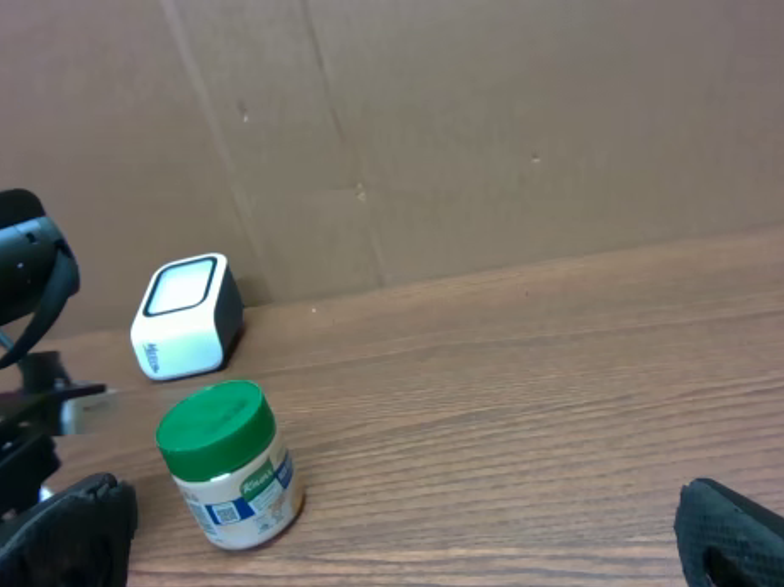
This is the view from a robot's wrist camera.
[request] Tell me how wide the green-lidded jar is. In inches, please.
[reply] 2.5 inches
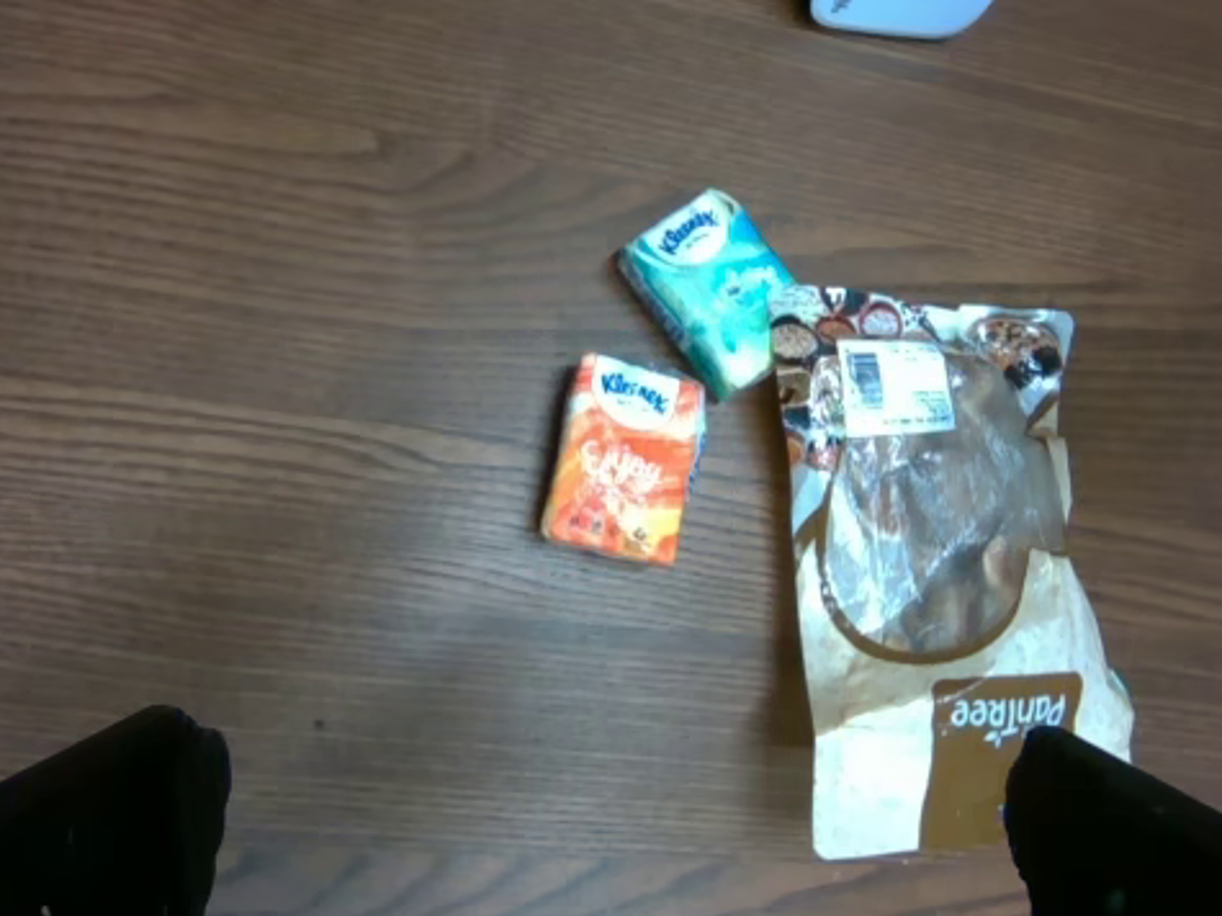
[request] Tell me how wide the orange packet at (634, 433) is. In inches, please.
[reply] 2.0 inches
